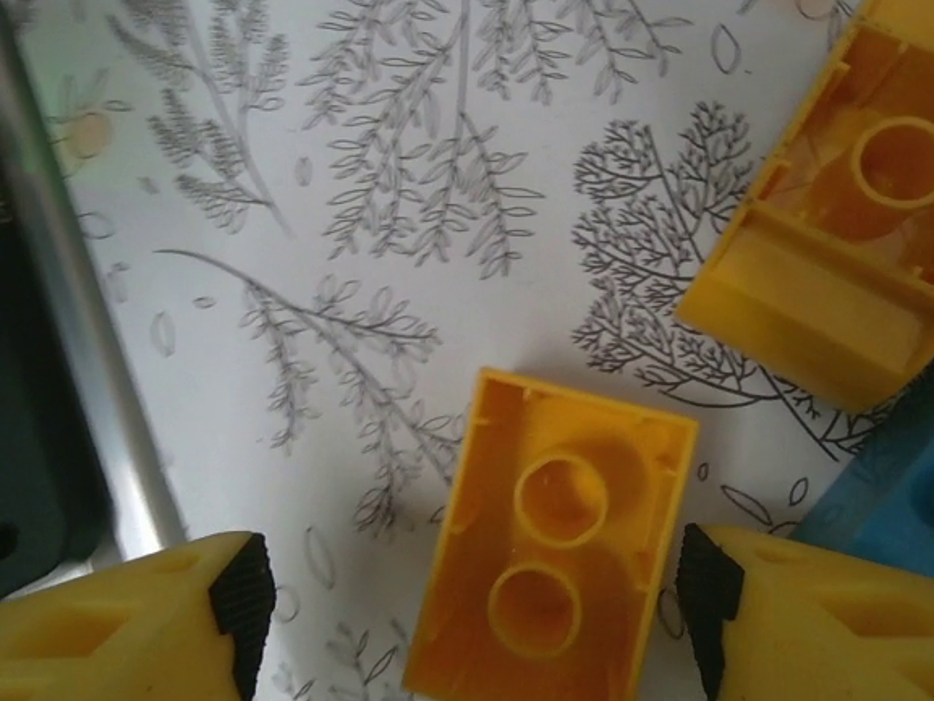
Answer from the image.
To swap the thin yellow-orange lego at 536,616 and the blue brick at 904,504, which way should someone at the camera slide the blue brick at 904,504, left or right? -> Left.
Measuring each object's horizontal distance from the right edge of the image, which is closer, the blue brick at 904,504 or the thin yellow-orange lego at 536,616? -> The blue brick.
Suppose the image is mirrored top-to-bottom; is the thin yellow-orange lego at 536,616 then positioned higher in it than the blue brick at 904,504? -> Yes.
